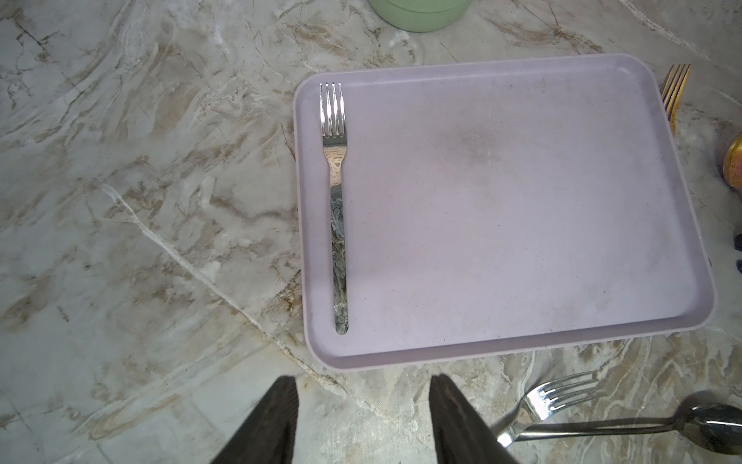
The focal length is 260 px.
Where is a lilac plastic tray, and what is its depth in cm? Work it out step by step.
Pixel: (524, 239)
Edges: (489, 62), (513, 351)
Apparent size = √((513 - 489)² + (351 - 62)²) = 290 px
True size ≈ 27.3 cm
Distance = focal length × true size / apparent size = 260 × 27.3 / 290 = 24.5 cm
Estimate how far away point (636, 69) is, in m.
0.28
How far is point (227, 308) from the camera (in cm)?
23.5
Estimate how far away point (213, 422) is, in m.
0.22
